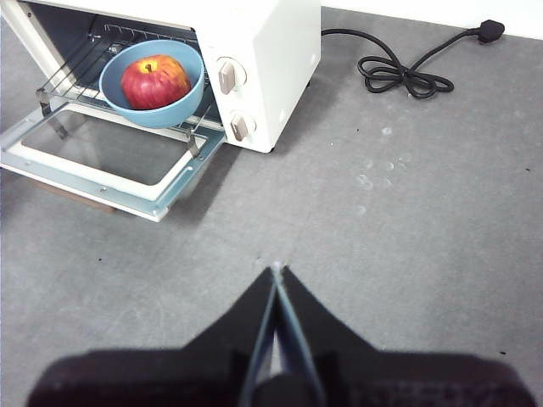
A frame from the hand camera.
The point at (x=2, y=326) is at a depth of 43.7 cm.
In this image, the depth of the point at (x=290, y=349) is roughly 9.7 cm.
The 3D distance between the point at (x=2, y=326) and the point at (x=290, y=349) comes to 47.7 cm.
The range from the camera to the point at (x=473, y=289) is 42.0 cm.
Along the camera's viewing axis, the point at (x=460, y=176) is 50.0 cm out.
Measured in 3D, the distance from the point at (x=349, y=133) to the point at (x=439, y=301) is 26.2 cm.
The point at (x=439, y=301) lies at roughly 41.6 cm from the camera.
